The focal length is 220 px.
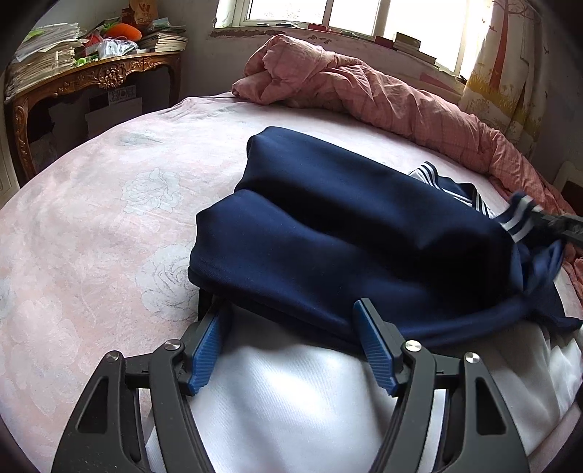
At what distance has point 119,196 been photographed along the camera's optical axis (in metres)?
0.174

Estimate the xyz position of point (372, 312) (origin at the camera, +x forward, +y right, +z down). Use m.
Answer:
(0.097, 0.039, 0.033)

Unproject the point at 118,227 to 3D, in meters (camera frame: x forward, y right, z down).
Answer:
(0.146, -0.143, -0.013)

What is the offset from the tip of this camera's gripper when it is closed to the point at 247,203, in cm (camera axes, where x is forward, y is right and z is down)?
(0.3, -2.5, -5.9)

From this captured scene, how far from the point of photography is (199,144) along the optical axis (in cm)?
28.2

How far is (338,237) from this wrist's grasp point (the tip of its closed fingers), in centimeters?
5.0

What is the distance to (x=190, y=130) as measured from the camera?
0.330 meters

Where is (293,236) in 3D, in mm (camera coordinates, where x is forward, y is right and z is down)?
(123, 2, -4)

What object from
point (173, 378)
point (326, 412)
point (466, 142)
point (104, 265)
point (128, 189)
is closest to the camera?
point (173, 378)

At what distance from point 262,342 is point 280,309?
0.068ft

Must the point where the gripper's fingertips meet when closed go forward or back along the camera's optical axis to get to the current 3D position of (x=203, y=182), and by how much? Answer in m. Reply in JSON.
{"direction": "forward", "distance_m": 0.081}

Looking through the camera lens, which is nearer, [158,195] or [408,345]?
[408,345]

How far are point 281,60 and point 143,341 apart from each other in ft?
2.163

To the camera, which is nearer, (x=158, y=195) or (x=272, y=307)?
(x=272, y=307)

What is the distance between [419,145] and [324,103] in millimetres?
330

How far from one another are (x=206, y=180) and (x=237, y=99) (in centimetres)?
52.2

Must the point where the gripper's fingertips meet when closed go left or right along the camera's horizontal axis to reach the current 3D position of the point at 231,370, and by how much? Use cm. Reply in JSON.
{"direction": "left", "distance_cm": 2.7}

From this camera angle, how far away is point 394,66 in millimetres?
659

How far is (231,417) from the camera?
7.2 cm

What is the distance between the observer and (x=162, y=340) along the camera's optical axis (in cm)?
9.7

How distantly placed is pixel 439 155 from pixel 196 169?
701 mm

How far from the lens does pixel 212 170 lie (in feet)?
0.762

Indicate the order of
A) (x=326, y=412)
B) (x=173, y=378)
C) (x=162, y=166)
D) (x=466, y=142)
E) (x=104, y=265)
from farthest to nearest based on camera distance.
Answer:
(x=466, y=142) > (x=162, y=166) > (x=104, y=265) > (x=326, y=412) > (x=173, y=378)

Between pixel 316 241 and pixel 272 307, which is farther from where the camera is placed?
pixel 316 241

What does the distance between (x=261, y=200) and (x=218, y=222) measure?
0.114ft

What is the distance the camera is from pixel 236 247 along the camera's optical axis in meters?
0.114

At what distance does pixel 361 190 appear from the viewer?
148 mm
